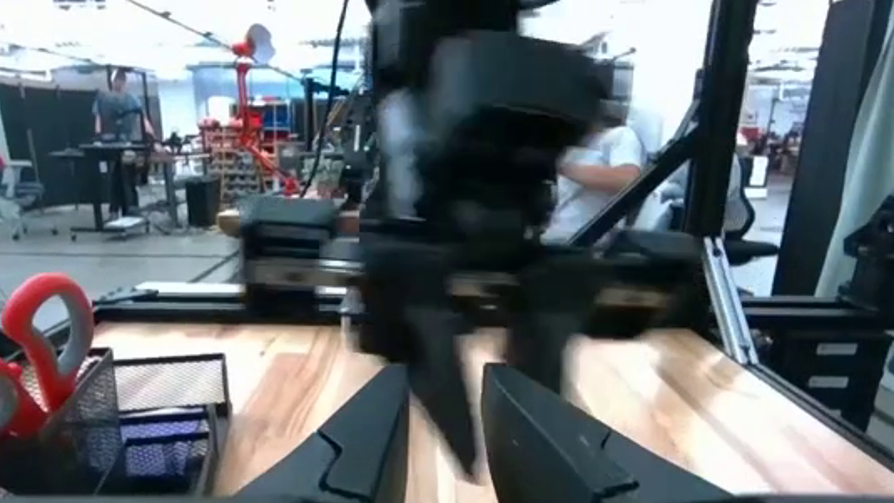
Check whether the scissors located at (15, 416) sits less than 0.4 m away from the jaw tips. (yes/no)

yes

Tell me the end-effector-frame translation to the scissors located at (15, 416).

left: 0.166 m; down: 0.064 m; forward: 0.089 m

